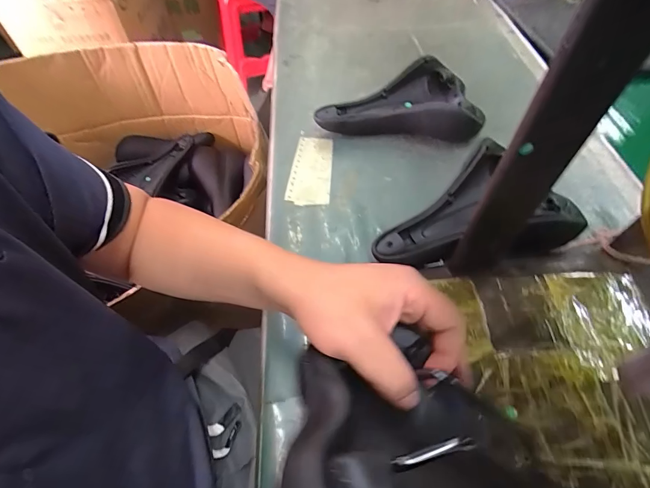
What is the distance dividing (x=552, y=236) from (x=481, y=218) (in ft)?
0.461

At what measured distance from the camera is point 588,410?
0.309 m

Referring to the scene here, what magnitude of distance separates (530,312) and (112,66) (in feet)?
3.263

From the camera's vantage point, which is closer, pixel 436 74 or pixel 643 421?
pixel 643 421

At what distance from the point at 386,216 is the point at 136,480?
0.408 meters

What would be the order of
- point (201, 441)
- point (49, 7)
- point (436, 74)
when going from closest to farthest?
point (201, 441) → point (436, 74) → point (49, 7)

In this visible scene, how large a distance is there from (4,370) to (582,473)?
1.348ft

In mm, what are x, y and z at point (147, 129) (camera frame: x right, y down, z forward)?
(-483, -313, 952)

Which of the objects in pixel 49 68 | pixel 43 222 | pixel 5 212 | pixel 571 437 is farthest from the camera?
pixel 49 68

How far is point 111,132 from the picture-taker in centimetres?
94.7

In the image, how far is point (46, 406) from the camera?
0.216 m

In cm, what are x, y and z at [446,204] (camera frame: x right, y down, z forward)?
(15.2, -4.9, 43.6)

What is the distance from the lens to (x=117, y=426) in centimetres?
27.3

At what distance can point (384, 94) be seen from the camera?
1.862ft

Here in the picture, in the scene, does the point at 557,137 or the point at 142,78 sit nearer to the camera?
the point at 557,137

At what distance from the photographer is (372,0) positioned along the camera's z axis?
92.3 centimetres

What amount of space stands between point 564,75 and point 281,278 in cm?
22.7

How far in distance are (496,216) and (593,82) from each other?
0.137 meters

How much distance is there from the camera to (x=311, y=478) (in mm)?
160

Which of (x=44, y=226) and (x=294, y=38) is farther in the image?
(x=294, y=38)

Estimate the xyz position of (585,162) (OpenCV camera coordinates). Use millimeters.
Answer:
(404, -125, 542)

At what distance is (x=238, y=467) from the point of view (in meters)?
0.408

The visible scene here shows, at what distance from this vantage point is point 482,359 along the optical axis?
33.4 centimetres
